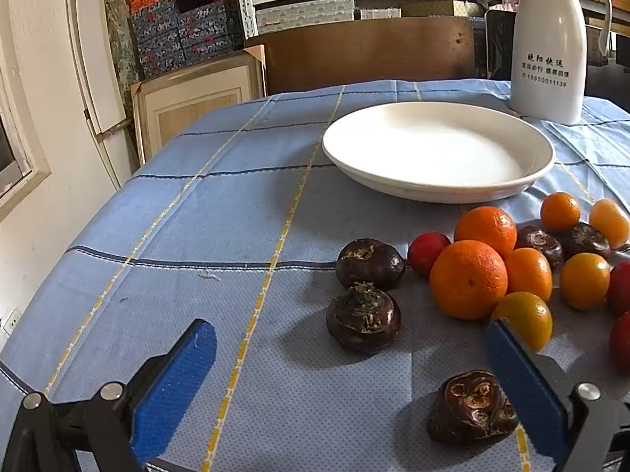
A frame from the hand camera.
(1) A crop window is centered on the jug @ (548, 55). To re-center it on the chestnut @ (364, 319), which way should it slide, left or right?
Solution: Left
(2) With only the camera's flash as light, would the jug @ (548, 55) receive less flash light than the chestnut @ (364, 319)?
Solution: Yes
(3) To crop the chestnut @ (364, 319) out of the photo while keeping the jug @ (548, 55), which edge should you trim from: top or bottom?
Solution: Bottom
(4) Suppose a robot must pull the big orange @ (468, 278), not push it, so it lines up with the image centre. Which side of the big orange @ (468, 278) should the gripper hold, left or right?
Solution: Left
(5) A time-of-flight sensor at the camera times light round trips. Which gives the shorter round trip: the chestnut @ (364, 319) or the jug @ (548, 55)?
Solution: The chestnut
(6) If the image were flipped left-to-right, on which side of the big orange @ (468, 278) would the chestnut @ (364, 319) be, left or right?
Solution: Right
